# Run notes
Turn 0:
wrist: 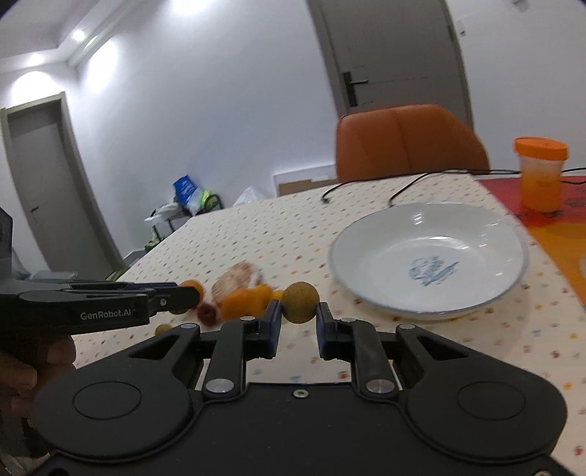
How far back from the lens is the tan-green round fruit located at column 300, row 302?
13.9 centimeters.
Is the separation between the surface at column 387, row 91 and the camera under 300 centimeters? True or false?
True.
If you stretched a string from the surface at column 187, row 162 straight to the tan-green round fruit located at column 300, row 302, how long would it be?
211.6 centimeters.
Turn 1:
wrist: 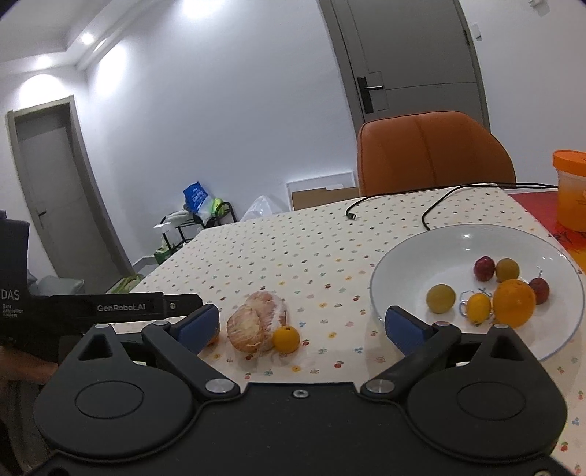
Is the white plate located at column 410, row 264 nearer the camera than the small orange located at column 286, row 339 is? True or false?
False.
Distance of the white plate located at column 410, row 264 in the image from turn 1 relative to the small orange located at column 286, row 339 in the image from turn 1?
14.7 centimeters.
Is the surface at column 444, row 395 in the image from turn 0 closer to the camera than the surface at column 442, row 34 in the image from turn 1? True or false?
True.
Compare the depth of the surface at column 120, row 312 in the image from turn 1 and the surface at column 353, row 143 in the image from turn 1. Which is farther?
The surface at column 353, row 143 in the image from turn 1.
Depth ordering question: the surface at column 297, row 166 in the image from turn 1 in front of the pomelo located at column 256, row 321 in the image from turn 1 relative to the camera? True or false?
False.
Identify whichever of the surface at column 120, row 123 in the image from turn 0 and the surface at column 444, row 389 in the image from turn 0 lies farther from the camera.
The surface at column 120, row 123 in the image from turn 0.
